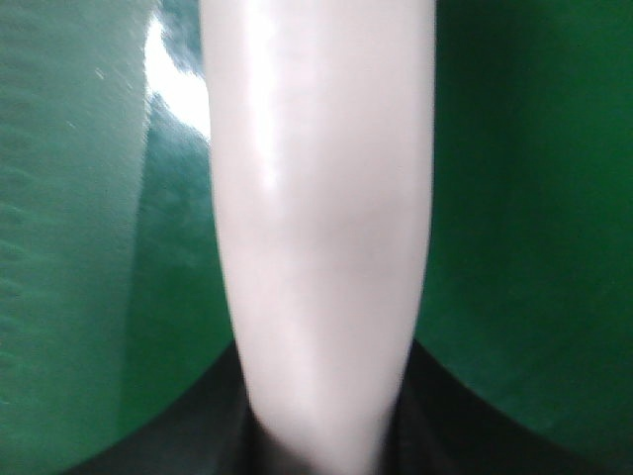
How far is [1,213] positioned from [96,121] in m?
0.071

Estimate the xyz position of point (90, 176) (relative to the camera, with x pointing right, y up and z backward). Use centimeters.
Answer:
(-11.4, 2.3, -24.8)

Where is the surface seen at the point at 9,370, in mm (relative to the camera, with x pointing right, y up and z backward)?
(-164, -80, -262)

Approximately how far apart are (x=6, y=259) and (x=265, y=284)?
234mm

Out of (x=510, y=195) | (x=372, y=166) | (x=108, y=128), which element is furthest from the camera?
(x=108, y=128)

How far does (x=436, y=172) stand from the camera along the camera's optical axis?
227 millimetres

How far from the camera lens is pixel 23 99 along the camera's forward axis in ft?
0.814

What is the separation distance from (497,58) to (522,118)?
0.029 m

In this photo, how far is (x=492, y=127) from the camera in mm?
223

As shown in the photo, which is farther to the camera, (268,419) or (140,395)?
(140,395)

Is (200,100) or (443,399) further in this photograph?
(200,100)

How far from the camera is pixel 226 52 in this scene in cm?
7.5

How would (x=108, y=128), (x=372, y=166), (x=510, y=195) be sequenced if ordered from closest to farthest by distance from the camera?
1. (x=372, y=166)
2. (x=510, y=195)
3. (x=108, y=128)

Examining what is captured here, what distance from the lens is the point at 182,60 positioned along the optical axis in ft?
0.782

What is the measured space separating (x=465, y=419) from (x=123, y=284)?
0.214 m

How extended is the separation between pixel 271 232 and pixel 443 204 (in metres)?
0.166

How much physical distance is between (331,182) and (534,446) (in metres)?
0.046

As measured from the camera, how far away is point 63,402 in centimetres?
26.0

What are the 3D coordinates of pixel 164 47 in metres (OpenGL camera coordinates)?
(-0.074, 0.085, -0.239)

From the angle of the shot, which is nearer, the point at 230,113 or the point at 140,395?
the point at 230,113

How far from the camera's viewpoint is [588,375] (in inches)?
8.99

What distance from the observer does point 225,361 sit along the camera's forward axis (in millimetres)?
95

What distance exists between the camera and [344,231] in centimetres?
7.7
